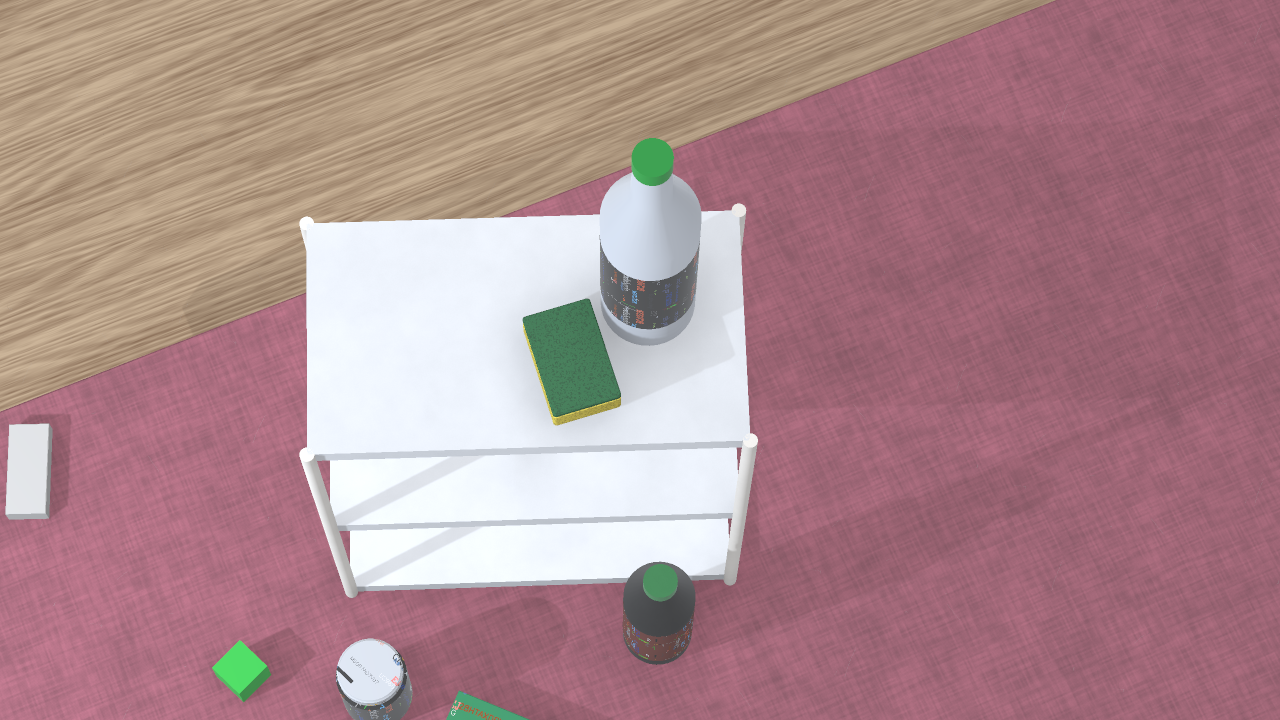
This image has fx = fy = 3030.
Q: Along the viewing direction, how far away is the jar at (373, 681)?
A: I'd estimate 2.67m.
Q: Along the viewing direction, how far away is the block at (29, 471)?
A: I'd estimate 2.82m.
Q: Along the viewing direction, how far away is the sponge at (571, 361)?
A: I'd estimate 2.39m.
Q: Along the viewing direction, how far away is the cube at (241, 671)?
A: I'd estimate 2.74m.
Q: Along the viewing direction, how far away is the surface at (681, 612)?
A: I'd estimate 2.66m.
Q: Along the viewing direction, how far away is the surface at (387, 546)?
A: I'd estimate 2.80m.
